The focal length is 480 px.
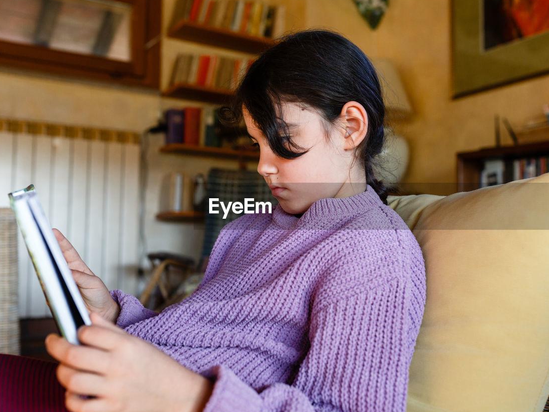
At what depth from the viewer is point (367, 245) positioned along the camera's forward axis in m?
0.63

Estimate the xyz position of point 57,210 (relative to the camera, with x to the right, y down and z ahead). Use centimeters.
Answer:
(-126, 3, 282)

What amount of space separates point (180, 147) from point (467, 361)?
2.49m

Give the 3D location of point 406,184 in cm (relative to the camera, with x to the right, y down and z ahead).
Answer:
(68, -11, 244)

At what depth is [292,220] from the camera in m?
0.83

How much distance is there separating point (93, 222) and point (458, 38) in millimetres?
2306

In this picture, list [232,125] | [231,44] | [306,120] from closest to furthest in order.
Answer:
[306,120] → [232,125] → [231,44]

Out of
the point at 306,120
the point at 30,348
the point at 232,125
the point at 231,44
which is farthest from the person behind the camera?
the point at 231,44

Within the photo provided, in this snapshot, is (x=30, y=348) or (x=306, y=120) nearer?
(x=306, y=120)

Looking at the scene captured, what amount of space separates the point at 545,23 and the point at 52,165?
265cm

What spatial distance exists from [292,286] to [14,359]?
0.47m

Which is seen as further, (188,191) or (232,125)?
(188,191)

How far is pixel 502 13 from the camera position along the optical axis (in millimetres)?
2250

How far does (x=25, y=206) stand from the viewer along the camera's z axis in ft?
1.47

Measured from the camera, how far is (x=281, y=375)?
2.10 ft

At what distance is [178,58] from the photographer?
304cm

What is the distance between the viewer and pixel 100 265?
2.93 meters

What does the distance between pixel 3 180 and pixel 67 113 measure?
513 mm

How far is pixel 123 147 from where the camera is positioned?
2949 mm

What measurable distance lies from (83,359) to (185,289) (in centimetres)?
192

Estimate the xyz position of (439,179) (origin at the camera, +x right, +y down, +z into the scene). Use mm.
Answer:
(882, -144, 2520)

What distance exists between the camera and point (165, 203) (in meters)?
3.03

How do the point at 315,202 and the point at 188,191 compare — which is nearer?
the point at 315,202
